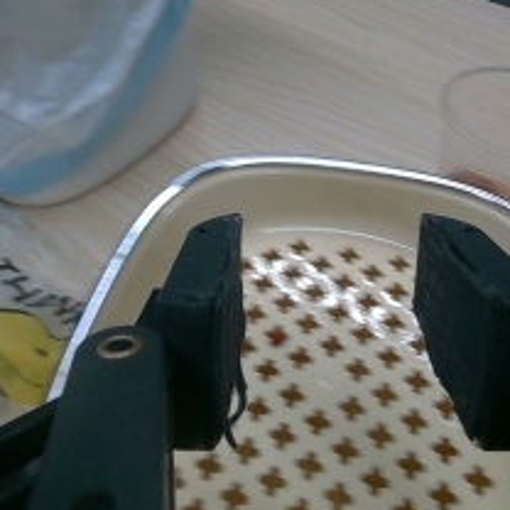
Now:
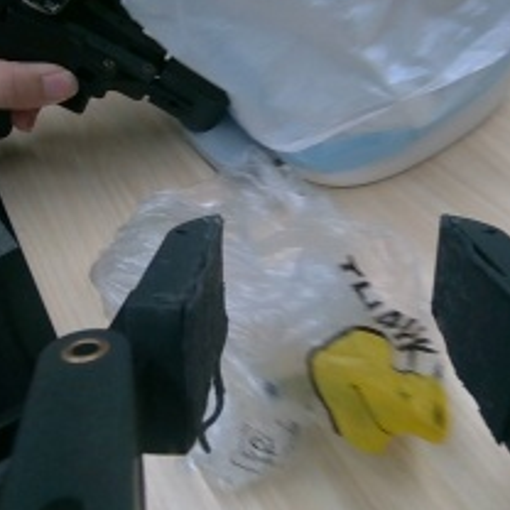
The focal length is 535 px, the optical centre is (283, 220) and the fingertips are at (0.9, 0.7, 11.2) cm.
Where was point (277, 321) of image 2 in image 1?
out of view
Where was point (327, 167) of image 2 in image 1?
[20, 191]
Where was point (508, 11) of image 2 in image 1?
[113, 50]
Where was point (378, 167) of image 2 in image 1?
[68, 184]
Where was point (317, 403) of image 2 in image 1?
out of view
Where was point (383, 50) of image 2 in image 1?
[7, 94]
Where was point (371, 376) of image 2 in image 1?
[3, 343]
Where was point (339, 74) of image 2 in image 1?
out of view
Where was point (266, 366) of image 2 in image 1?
out of view
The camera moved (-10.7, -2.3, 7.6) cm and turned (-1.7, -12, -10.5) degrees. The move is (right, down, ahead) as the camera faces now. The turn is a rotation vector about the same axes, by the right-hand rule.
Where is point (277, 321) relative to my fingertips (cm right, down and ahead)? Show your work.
Match in image 1: out of view, so can't triangulate
Estimated depth ≈ 19.7 cm
Right of the camera = (x − centre x) × depth / focal length = (277 − 283) × 19.7 / 535 = -0.2 cm
Down from the camera = (y − centre y) × depth / focal length = (321 − 220) × 19.7 / 535 = 3.7 cm
Offset = (right, down, depth) − fingertips = (-0.2, 3.7, 19.7) − (0.9, 0.7, 11.2) = (-1.1, 3.0, 8.5) cm
If I closed now, would that point be between the fingertips? no
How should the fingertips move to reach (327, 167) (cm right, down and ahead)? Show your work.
Match in image 1: (20, 191)
Lens distortion: small
Corrected for the turn = (20, 191) rotated by (1.7, 12, 10.5) degrees = (157, 143)
Parallax in x = 157 − 327 = -170 px
Pixels from centre = 157 − 283 = -126 px
Depth = (focal length × move right − pixels from centre × move ahead) / parallax = (535 × (-10.7) − (-126) × 7.6) / (-170) = (-5724.5 − (-957.6)) / (-170) = -4766.9 / (-170) = 28.0 cm
Right of the camera = (x − centre x) × depth / focal length = (327 − 283) × 28.0 / 535 = 2.3 cm
Down from the camera = (y − centre y) × depth / focal length = (167 − 220) × 28.0 / 535 = -2.8 cm
Offset = (right, down, depth) − fingertips = (2.3, -2.8, 28.0) − (0.9, 0.7, 11.2) = (1.4, -3.5, 16.8) cm
If I closed now, would that point be between the fingertips? no
